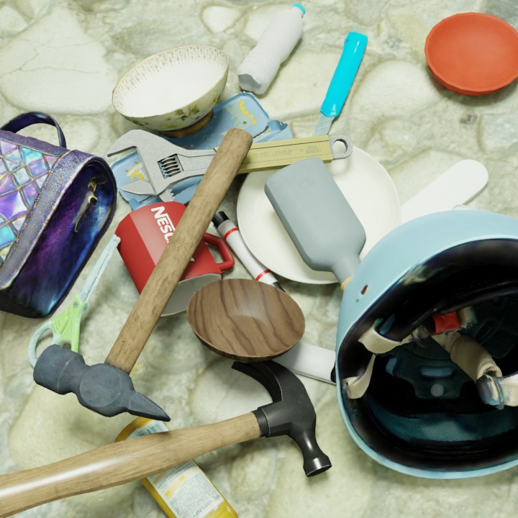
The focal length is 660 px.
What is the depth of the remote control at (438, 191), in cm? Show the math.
Opposite edges: (401, 224), (480, 162)
Physical size across the view ≈ 11.5 cm
Apparent size = sqrt((480 - 401)^2 + (224 - 162)^2) = 100 px
Depth = focal length * physical size / apparent size = 660 * 11.5 / 100 = 75.9 cm
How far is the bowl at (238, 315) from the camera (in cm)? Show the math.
Opposite edges: (187, 320), (304, 320)
Physical size across the view ≈ 11.8 cm
Apparent size = 304 - 187 = 117 px
Depth = focal length * physical size / apparent size = 660 * 11.8 / 117 = 66.6 cm
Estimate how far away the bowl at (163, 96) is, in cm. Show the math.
Opposite edges: (112, 91), (223, 91)
Physical size across the view ≈ 13.3 cm
Apparent size = 223 - 112 = 111 px
Depth = focal length * physical size / apparent size = 660 * 13.3 / 111 = 79.1 cm
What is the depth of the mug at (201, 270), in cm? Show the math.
Opposite edges: (132, 211), (201, 287)
Physical size across the view ≈ 11.2 cm
Apparent size = sqrt((201 - 132)^2 + (287 - 211)^2) = 103 px
Depth = focal length * physical size / apparent size = 660 * 11.2 / 103 = 71.8 cm
